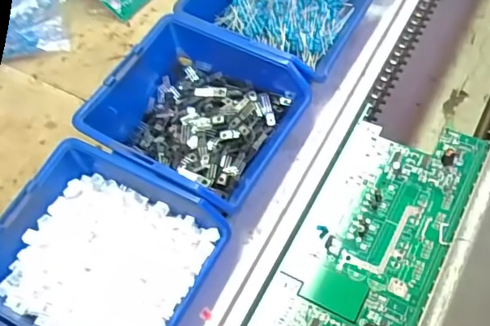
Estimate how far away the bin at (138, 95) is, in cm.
37.0
